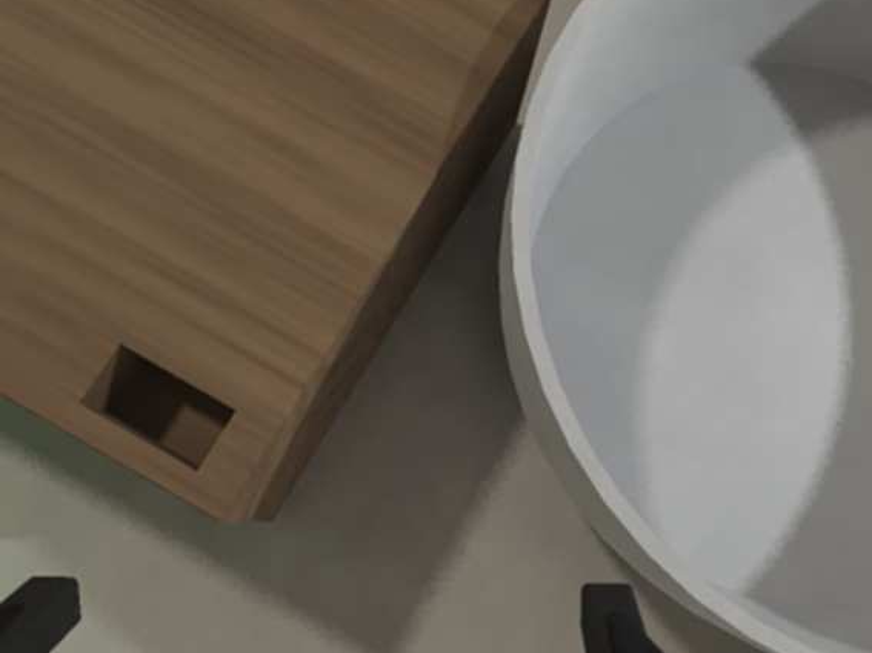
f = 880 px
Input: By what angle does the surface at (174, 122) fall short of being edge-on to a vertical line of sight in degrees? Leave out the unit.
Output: 90
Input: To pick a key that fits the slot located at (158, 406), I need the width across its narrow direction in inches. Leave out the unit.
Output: 0.5
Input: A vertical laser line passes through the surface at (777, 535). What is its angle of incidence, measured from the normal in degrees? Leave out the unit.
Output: 0
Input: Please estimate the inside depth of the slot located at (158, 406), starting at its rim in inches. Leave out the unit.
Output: 0.8
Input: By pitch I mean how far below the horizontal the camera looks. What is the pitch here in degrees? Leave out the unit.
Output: 77
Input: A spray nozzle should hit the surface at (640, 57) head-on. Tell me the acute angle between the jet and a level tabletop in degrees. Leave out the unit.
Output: 12
